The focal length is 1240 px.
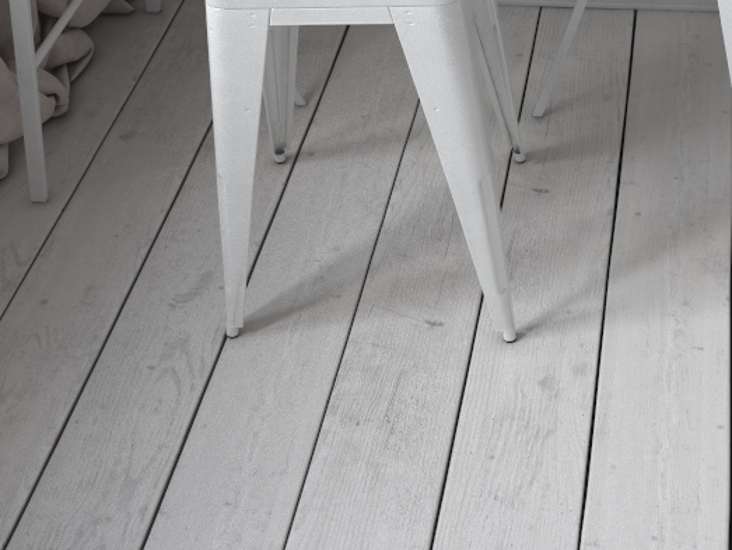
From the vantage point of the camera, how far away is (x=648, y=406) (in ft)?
5.19

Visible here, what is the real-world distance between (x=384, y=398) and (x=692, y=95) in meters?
0.81

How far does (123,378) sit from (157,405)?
0.08 m

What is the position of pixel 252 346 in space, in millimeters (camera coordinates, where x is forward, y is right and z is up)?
(1738, -158, -100)

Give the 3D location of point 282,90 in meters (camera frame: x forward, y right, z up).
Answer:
(1.93, -0.13, 0.28)

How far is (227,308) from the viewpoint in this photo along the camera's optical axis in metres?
1.72

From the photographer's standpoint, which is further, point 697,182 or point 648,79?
point 648,79

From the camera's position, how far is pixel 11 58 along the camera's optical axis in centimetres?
214

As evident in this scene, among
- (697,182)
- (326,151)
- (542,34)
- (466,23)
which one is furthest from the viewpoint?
(542,34)

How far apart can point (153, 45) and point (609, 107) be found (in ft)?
2.81

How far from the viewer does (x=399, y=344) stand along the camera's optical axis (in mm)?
1710

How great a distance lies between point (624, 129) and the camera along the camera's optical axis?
2.04 m

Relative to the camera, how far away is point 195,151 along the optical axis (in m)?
2.08

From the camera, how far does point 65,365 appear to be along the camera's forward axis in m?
1.75

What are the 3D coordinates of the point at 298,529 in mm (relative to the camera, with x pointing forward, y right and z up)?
(1504, -81, -309)

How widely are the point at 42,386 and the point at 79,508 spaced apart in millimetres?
228

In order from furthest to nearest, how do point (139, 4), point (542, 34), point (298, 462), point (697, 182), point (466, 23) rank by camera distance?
point (139, 4) → point (542, 34) → point (697, 182) → point (298, 462) → point (466, 23)

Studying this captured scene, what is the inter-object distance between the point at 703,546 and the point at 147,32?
4.77ft

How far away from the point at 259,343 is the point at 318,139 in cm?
46

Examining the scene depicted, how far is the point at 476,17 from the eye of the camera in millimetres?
1780

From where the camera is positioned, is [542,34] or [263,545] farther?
[542,34]

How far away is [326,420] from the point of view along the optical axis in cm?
163

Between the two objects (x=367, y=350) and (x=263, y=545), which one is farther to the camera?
(x=367, y=350)
